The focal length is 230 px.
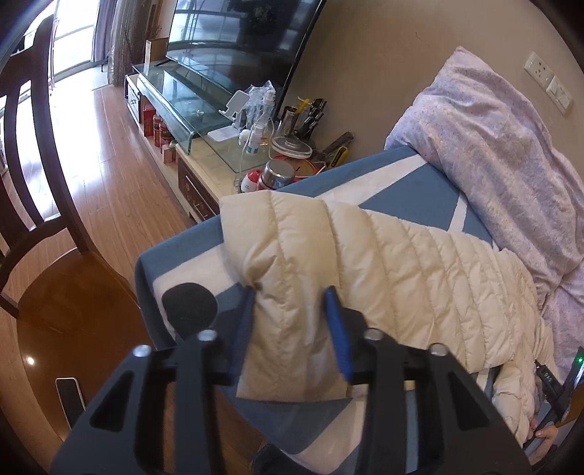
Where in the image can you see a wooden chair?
[40,183]

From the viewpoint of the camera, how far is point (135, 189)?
3.295ft

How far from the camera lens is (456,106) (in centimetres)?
33.4

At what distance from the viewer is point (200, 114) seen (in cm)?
74.7

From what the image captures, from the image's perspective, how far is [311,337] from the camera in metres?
0.107

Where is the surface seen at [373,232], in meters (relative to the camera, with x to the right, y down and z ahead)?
(0.066, -0.004, 0.172)

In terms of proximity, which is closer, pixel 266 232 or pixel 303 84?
pixel 266 232

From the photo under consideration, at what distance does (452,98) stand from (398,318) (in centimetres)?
52.0

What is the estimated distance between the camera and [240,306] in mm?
97

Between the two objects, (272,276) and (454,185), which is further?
(454,185)

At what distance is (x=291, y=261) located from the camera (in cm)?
12.3

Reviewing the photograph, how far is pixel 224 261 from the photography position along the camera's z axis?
0.135 meters

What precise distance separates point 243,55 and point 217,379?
94.8cm

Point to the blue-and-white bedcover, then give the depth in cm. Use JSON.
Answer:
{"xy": [431, 190], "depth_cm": 32.3}

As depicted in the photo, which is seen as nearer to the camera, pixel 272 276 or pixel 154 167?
pixel 272 276

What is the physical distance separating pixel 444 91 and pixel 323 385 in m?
0.599

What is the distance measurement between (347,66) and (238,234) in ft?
2.437

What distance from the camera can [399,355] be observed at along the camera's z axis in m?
0.063

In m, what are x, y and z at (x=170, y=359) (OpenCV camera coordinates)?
(-0.043, 0.043, 0.064)

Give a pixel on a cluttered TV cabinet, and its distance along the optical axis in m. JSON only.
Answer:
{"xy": [204, 161], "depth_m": 0.724}
